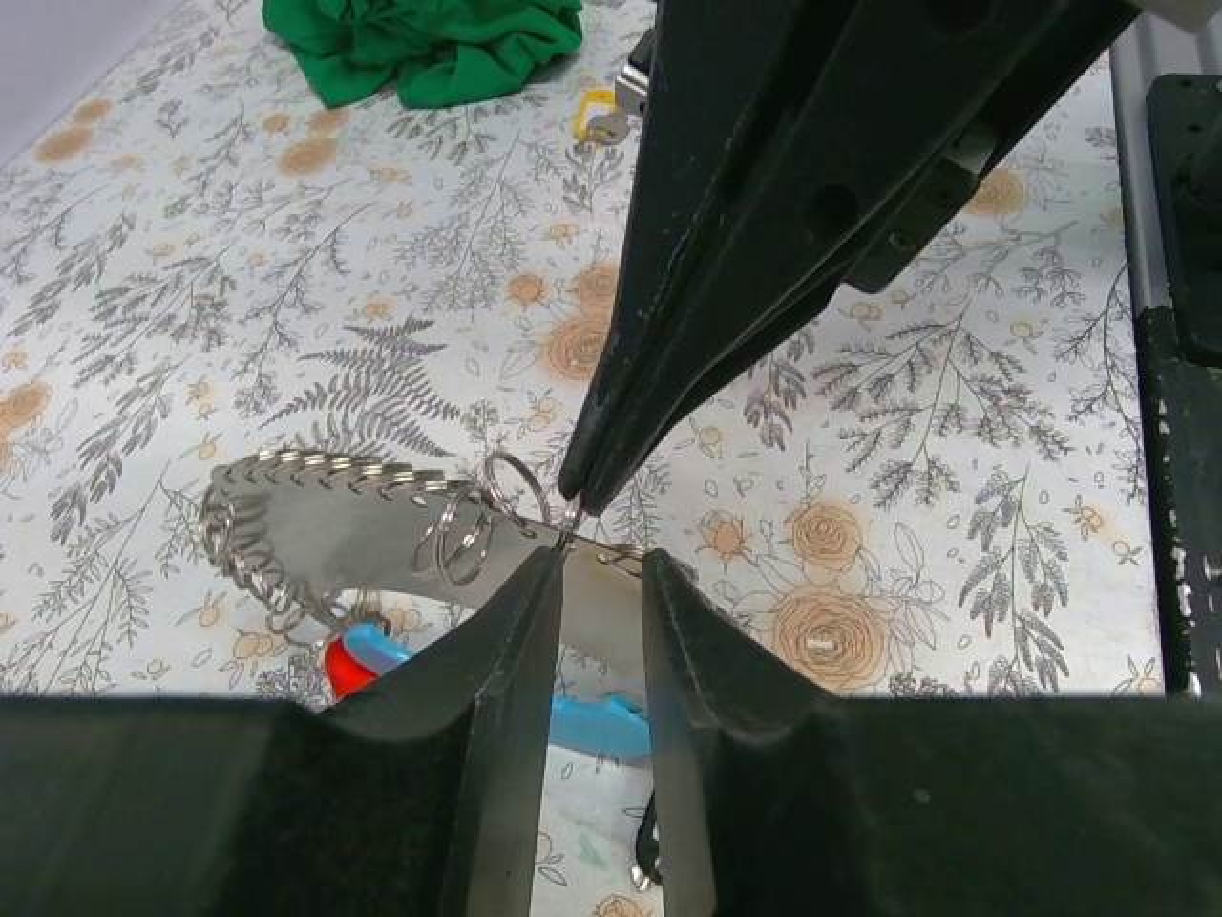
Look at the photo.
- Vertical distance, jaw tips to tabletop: 13 centimetres
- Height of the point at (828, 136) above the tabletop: 19 centimetres
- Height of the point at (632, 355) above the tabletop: 16 centimetres
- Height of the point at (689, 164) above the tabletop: 19 centimetres
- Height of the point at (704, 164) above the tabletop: 19 centimetres
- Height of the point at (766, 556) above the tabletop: 0 centimetres
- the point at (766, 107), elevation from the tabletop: 20 centimetres
